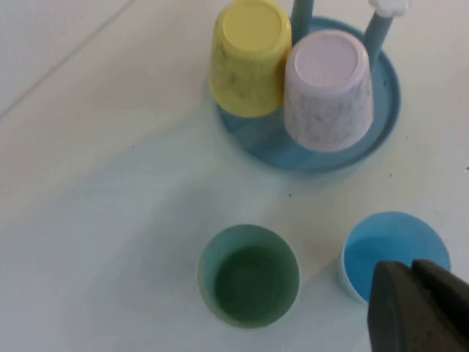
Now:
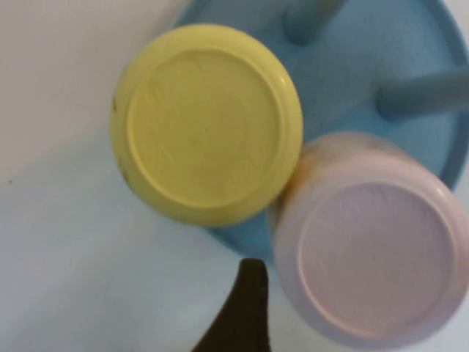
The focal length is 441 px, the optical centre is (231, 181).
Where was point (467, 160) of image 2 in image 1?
[398, 118]
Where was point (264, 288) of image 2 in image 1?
on the gripper
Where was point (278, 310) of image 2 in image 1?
[299, 220]
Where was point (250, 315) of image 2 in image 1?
on the gripper
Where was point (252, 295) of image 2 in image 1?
on the gripper
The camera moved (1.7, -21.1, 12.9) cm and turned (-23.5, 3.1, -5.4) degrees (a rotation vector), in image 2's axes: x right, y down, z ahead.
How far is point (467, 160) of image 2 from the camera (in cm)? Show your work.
Same point in image 1: (398, 118)
Lens distortion: small
With the camera's turn undone = (398, 118) rotated by (23.5, -3.1, 5.4) degrees = (409, -68)
Parallax in y = -68 - 160 = -228 px
Pixels from centre = -68 - 181 = -249 px
Depth = (focal length × move down - pixels from centre × move ahead) / parallax = (441 × (-21.1) - (-249) × 12.9) / (-228) = (-9305.1 - (-3212.1)) / (-228) = -6093 / (-228) = 26.7 cm
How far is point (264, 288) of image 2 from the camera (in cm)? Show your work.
Same point in image 1: it moves with the camera, so can't triangulate
Depth by eye ≈ 9.5 cm
